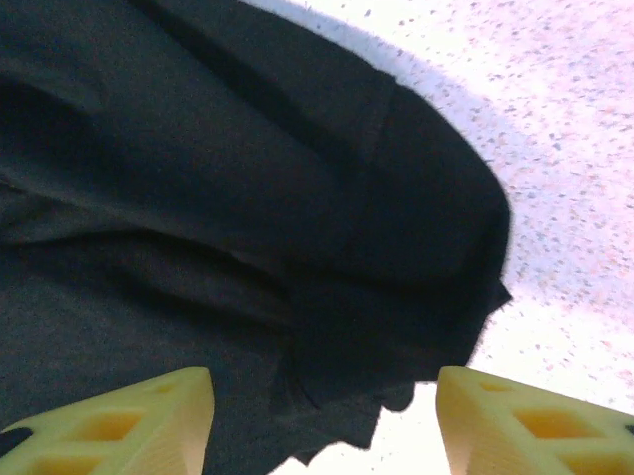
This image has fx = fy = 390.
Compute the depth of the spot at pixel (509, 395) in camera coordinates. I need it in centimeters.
Around 7.3 cm.
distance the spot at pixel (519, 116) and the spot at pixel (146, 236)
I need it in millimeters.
Around 215 mm.
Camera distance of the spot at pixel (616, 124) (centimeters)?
The depth is 24.0 cm.
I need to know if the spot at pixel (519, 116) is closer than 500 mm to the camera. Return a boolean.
true
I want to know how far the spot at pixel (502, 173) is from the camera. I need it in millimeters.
Roughly 226 mm.
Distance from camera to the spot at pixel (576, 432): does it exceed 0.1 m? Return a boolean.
false
